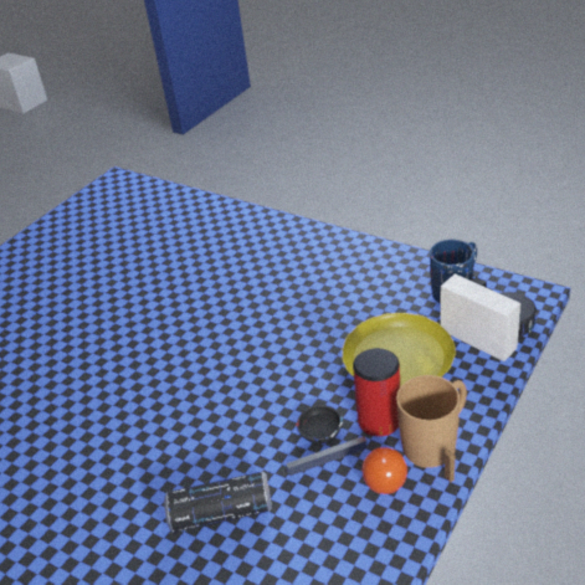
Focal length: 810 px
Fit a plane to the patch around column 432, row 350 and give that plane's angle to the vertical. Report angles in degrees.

90 deg.

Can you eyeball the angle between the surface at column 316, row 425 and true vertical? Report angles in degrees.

90 deg.

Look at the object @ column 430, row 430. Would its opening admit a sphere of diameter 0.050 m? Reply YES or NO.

YES.

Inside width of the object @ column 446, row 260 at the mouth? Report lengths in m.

0.070 m.

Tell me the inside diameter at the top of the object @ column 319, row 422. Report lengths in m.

0.062 m.

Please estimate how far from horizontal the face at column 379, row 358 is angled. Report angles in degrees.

0 deg.

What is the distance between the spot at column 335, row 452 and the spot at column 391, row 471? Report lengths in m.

0.108 m.

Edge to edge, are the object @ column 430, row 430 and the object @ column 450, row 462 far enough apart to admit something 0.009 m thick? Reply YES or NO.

YES.

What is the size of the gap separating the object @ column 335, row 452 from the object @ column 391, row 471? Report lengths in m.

0.039 m.

